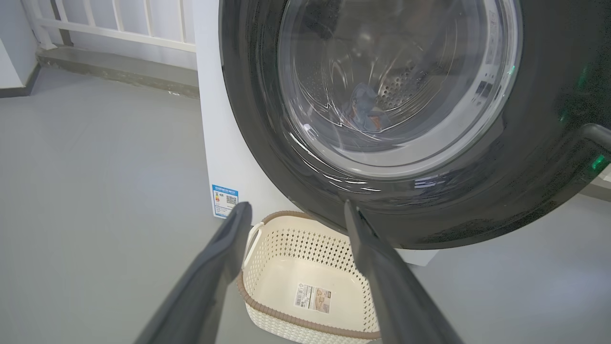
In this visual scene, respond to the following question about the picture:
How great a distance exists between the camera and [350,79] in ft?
1.283

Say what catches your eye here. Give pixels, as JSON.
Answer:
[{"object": "clothes", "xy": [362, 107]}]

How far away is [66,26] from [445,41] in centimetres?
159.4

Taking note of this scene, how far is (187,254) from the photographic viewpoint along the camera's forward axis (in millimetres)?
528

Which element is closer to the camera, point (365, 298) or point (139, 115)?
point (365, 298)

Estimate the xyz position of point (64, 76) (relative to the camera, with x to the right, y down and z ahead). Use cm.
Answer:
(-119.6, -44.9, 110.8)

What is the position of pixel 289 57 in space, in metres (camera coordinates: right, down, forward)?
(-0.023, -0.170, 0.365)

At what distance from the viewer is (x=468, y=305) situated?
53.0cm

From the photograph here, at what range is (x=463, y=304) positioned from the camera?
1.735ft

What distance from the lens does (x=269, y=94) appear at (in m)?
0.377

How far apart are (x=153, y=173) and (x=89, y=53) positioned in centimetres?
100.6

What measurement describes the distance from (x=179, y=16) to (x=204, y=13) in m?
0.839

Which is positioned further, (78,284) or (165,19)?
(165,19)

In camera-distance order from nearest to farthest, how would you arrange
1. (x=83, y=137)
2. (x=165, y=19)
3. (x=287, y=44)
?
(x=287, y=44) < (x=83, y=137) < (x=165, y=19)

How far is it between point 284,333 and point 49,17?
1.663 metres

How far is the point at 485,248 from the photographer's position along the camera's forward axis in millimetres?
686

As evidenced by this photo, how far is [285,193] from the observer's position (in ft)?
1.367

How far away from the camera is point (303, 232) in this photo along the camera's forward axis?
53.0 centimetres
